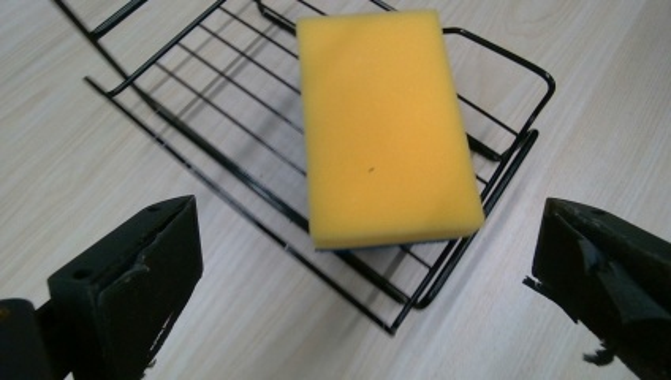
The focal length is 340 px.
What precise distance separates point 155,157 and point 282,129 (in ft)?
0.266

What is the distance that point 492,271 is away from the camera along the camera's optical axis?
19.3 cm

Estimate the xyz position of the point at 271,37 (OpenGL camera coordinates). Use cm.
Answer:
(-4.5, 11.1, -24.8)

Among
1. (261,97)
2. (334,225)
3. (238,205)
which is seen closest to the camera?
(334,225)

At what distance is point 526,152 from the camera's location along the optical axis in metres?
0.167

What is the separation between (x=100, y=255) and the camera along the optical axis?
6.3 cm

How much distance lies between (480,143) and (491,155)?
11 mm

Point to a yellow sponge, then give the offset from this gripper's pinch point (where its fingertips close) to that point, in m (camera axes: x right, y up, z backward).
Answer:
(383,129), offset (0.011, 0.033, -0.038)

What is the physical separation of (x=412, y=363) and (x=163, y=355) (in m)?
0.129

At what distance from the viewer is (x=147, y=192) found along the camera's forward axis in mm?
206

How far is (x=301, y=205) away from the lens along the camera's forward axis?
20.4cm

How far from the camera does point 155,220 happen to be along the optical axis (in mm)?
76

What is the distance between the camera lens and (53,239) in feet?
0.642

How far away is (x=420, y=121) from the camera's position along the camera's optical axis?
15.2 cm

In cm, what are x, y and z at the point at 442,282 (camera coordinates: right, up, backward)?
(4.7, -4.0, -14.8)

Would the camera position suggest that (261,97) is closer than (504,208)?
No

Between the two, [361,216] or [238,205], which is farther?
[238,205]

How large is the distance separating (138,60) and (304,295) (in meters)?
0.199

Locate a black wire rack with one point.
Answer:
(197, 151)
